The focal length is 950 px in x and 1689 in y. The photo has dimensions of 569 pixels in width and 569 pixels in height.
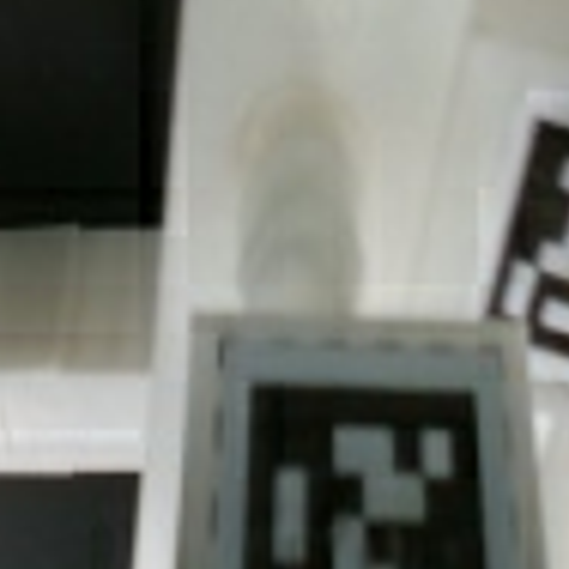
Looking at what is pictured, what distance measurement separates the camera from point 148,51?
0.23 meters

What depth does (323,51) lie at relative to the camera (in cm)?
11.0

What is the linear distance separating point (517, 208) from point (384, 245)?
0.054ft

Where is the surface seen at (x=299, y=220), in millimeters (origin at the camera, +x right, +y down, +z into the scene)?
(2, -4, 109)

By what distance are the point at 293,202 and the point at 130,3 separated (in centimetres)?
12.5

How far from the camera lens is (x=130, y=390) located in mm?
233

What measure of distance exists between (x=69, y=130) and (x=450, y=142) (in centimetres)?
14.6

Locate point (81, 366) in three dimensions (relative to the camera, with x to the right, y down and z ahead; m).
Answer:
(-0.049, 0.011, 0.232)

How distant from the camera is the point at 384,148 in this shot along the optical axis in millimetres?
115

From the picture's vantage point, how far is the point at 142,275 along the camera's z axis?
0.24 meters

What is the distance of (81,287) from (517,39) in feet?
0.51

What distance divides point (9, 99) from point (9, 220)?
22 millimetres

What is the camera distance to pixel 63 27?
228mm

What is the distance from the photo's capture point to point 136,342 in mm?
235

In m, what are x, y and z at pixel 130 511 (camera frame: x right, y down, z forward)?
(-0.048, 0.040, 0.298)

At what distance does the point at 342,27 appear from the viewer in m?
0.11

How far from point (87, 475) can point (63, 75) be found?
85 mm

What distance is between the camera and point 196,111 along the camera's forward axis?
0.12 meters
